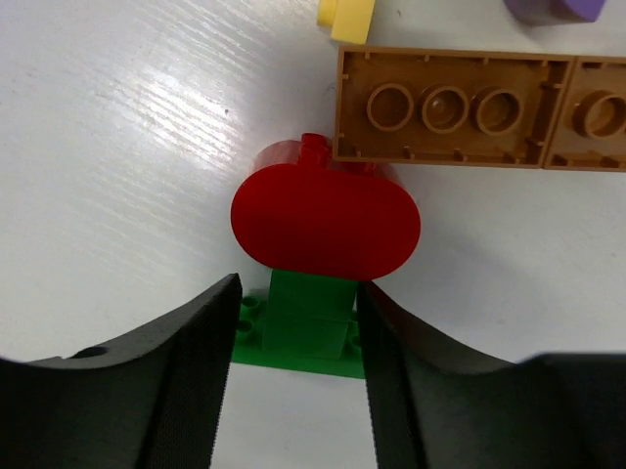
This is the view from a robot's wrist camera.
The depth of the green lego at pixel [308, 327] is 146 mm.
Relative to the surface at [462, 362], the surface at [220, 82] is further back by 66 mm.
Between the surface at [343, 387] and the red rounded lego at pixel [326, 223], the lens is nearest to the red rounded lego at pixel [326, 223].
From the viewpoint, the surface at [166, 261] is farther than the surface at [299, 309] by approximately 28 mm.
